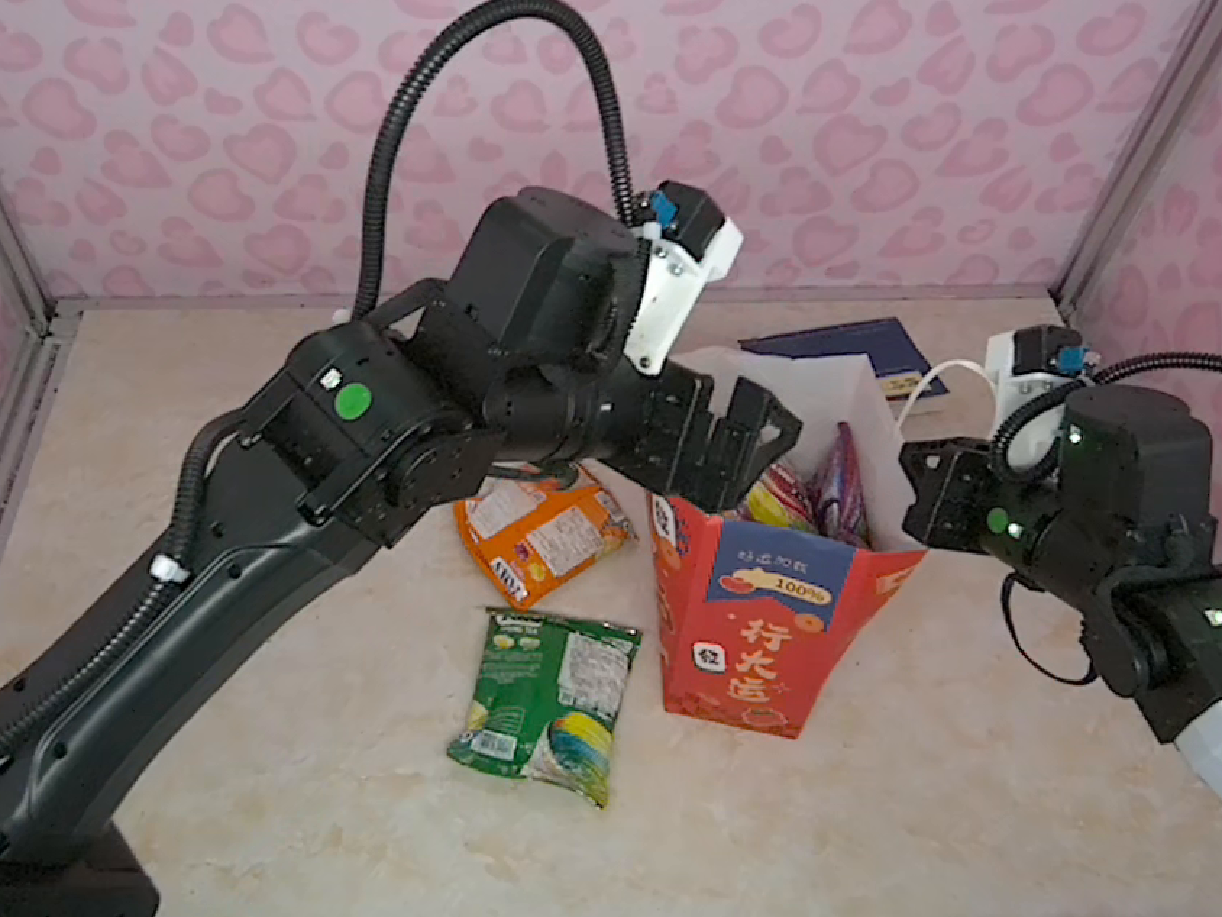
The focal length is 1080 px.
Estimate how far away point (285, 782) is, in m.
0.89
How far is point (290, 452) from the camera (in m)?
0.43
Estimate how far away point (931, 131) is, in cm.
110.5
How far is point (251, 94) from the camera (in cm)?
106.4
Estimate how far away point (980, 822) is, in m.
0.87
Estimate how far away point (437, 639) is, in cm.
96.5
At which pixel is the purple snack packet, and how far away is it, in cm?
(839, 503), 84.3 cm
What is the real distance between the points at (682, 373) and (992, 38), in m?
0.71
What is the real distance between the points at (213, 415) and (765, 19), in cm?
67.2
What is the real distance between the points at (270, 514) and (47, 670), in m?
0.11
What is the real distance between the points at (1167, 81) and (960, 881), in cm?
76.9
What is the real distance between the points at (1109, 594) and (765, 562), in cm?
24.0
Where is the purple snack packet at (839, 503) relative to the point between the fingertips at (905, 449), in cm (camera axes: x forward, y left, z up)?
7.8, 2.3, -4.6
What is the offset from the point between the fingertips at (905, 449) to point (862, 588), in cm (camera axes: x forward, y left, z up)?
-2.3, 3.8, -9.4
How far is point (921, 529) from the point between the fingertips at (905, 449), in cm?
11.1
